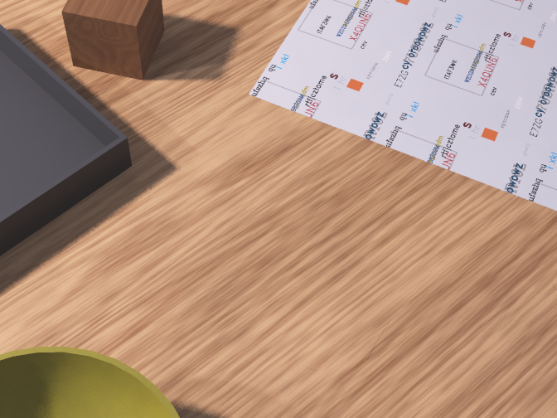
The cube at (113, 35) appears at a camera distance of 557 mm.
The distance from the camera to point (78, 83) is 582 mm.
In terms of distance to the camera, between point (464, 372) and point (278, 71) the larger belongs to point (278, 71).
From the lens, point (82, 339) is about 475 mm away.
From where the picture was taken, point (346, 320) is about 488 mm away.
